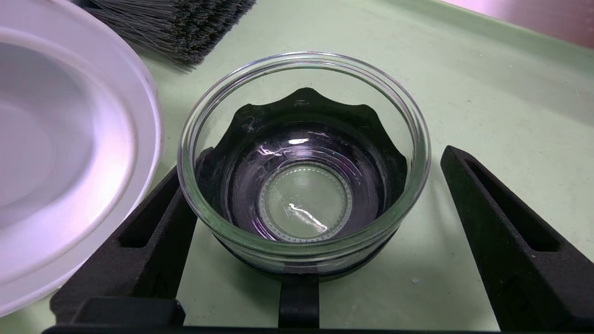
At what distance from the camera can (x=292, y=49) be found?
0.192 meters

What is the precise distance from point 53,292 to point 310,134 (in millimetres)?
121

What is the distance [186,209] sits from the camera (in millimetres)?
93

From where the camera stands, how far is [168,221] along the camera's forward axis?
0.080 metres

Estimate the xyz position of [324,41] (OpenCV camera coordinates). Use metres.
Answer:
(0.016, -0.082, 0.194)

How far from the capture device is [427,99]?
0.541ft

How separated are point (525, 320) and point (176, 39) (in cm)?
18.3

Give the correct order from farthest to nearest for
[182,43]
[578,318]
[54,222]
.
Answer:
[182,43] → [54,222] → [578,318]

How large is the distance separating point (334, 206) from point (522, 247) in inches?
2.70

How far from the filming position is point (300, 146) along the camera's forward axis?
0.133 metres

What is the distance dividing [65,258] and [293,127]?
3.96 inches

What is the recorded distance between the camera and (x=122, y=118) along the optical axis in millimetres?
108

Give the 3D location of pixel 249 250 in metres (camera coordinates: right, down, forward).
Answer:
(-0.013, 0.021, 0.078)

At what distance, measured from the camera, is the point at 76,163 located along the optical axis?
0.374 feet

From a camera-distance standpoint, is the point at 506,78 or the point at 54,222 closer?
the point at 54,222

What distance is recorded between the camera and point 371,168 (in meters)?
0.123

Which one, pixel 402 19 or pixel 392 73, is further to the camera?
pixel 402 19
